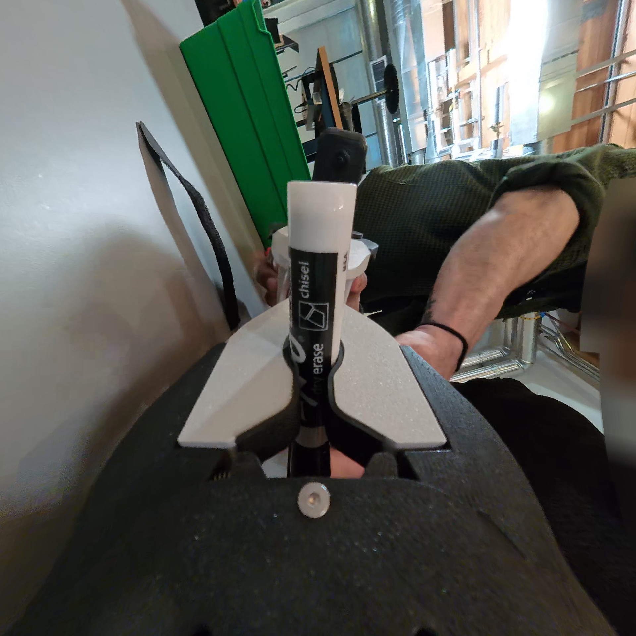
A string stretched from the surface at <590, 138> to the grey table @ <69, 172> would measure 153.2 in.
The photo places the black-and-white marker @ <320, 240> at a depth of 2.7 in.
The camera sees the green bin @ <247, 113> at a depth of 13.1 in.
